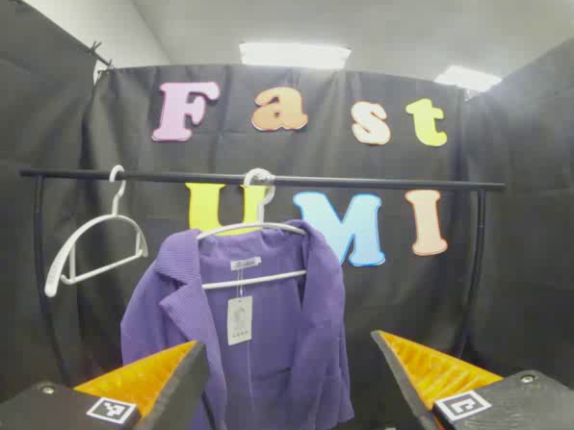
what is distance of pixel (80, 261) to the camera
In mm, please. 1037mm from the camera.
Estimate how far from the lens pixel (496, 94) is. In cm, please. About 108.4cm.
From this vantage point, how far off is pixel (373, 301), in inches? It's 39.6in away.
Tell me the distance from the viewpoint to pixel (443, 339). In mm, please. It's about 934mm away.
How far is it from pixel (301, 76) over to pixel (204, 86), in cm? Around 44.4cm, point to point.
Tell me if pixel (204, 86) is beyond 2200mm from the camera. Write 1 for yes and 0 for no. 0
